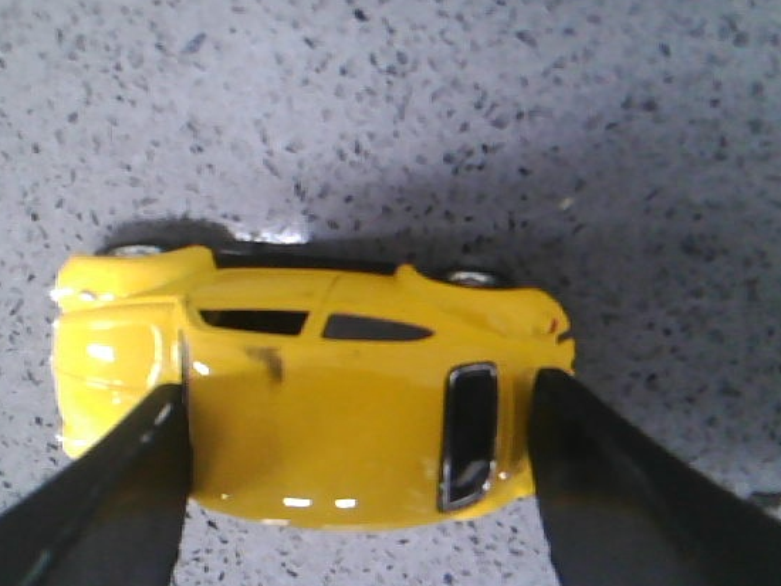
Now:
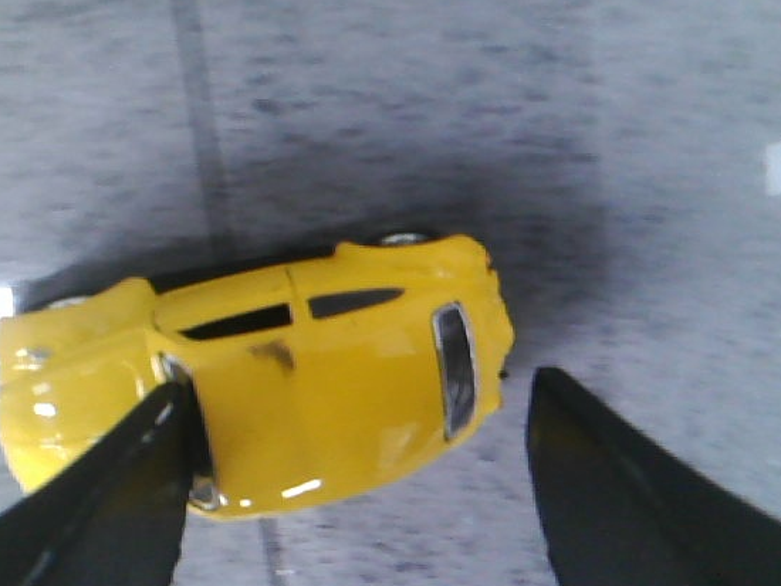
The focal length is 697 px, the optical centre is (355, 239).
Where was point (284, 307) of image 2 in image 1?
moved
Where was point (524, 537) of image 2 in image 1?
out of view
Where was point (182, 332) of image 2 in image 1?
moved
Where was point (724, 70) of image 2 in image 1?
out of view
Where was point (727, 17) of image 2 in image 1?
out of view
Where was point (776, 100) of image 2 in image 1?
out of view
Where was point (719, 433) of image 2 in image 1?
out of view
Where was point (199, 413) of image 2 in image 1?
on the gripper
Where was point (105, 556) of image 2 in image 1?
on the gripper
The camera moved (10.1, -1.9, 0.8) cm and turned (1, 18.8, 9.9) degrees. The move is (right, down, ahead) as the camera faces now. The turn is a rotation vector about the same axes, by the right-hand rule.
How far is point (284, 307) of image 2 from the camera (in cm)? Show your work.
Match in image 1: it moved, so can't triangulate
Estimated depth ≈ 11.7 cm
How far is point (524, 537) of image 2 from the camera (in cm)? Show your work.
Match in image 1: out of view, so can't triangulate
Estimated depth ≈ 17.9 cm
